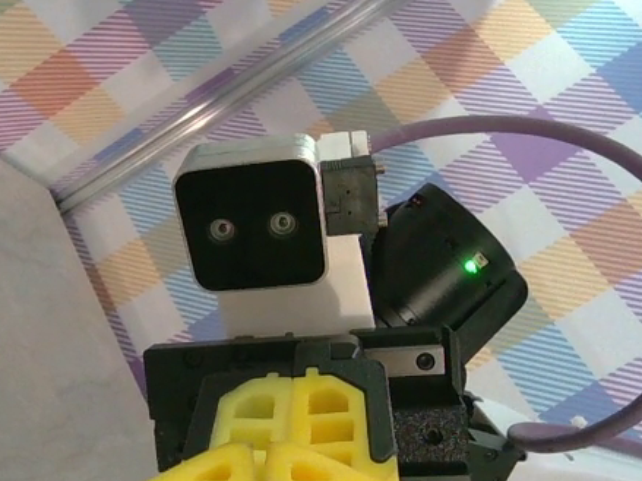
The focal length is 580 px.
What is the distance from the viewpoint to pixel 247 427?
0.140 m

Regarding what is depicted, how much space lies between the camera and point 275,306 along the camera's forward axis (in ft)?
0.629

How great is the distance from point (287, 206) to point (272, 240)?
1.2 centimetres

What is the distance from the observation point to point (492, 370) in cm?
78.5

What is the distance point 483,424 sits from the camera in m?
0.312

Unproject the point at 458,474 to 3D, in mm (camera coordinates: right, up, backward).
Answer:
(42, -72, -179)

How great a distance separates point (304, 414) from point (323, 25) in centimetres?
88.2

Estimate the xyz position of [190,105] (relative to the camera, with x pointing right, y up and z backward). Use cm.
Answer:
(-21.2, 21.9, -92.5)

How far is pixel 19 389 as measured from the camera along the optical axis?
481 mm

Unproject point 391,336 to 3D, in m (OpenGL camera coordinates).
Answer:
(0.023, -0.032, -0.191)

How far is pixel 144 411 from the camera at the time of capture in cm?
71.1

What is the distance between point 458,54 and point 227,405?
87.6 centimetres

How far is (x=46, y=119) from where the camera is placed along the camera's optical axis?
30.33 inches

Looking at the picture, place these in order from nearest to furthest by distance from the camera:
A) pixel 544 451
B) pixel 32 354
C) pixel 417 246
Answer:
pixel 417 246 < pixel 544 451 < pixel 32 354

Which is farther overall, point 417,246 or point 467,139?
point 467,139

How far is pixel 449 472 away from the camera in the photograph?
0.587 feet

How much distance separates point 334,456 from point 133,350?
790mm

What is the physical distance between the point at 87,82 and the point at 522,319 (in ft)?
2.208

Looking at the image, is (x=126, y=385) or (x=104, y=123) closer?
(x=126, y=385)

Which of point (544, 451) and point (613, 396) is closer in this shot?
point (544, 451)

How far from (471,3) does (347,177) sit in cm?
88.0

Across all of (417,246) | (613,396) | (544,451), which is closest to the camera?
(417,246)

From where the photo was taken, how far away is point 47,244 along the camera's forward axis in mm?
730
